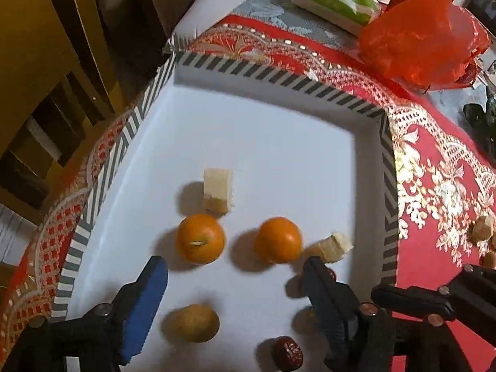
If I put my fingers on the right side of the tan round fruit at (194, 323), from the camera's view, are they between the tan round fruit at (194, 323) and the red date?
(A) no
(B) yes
B

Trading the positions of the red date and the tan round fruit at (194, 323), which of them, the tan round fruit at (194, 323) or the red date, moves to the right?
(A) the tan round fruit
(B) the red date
A

